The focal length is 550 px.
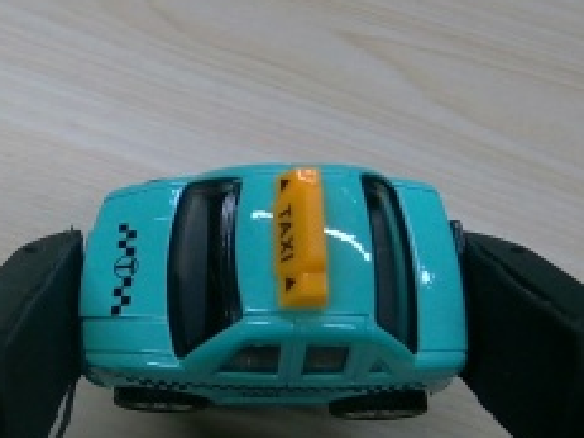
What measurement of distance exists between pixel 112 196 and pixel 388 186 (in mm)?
41

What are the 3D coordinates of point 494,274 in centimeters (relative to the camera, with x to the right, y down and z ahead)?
(2.8, 0.8, 8.2)

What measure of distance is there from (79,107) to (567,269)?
0.143m

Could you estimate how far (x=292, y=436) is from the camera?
125 mm

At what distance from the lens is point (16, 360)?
6.0 cm

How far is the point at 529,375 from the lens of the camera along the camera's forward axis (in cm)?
7.5

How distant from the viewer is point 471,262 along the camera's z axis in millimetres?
87

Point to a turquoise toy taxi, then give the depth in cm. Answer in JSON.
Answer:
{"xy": [271, 294], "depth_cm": 7.0}

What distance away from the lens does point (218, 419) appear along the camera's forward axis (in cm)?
12.3

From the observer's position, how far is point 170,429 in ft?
0.393

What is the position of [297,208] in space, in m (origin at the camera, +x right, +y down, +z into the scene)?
(0.000, -0.001, 0.071)

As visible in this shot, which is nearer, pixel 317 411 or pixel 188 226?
pixel 188 226

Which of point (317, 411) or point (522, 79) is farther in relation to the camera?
point (522, 79)

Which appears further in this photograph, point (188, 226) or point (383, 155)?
point (383, 155)

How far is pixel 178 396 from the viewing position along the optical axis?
79 mm

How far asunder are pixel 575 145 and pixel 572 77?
0.028 metres

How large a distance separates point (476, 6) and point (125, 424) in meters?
0.177

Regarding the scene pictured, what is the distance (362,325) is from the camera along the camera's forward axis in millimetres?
70
